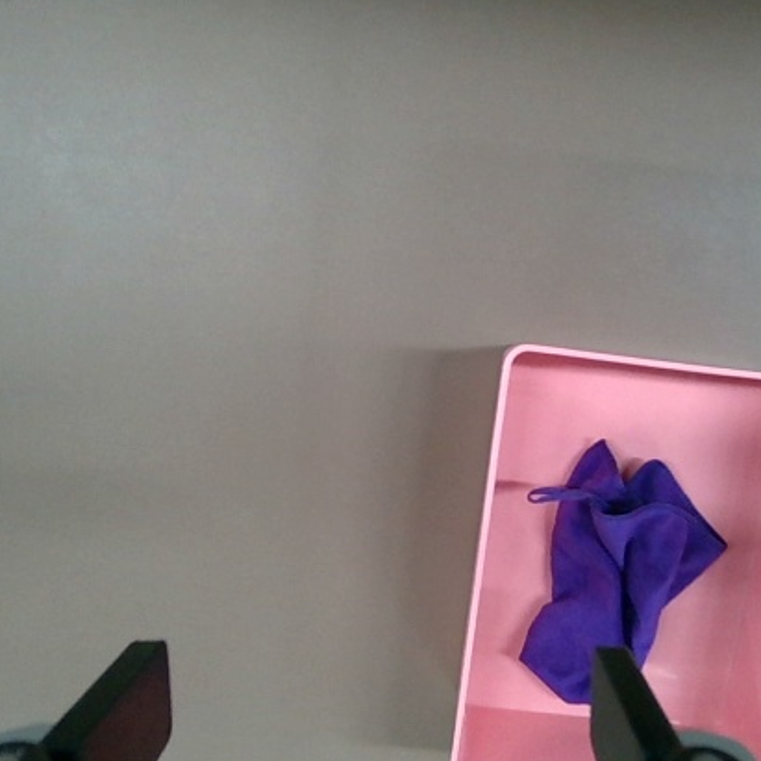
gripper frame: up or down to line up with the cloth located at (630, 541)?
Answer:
down
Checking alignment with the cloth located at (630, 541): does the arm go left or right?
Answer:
right
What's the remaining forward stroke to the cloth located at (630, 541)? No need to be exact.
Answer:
357 millimetres
